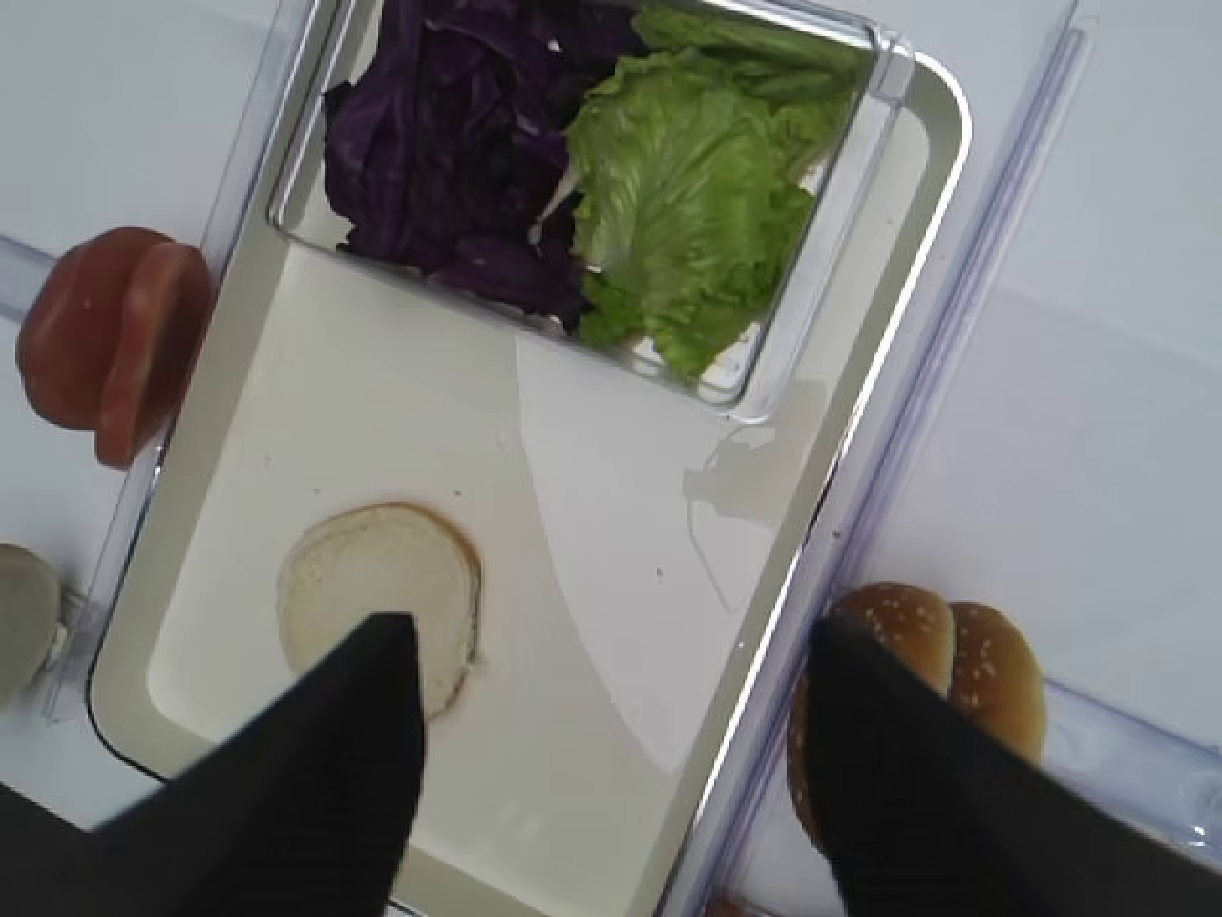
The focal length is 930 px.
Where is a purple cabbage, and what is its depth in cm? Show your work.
Location: (443, 151)
Opposite edges: (325, 104), (565, 160)
Apparent size = √((565 - 325)² + (160 - 104)²) = 246 px
Physical size ≈ 9.1 cm
Depth = focal length × physical size / apparent size = 930 × 9.1 / 246 = 34.4 cm
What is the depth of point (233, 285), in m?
0.39
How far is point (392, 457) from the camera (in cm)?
39.1
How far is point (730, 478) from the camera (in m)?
0.36
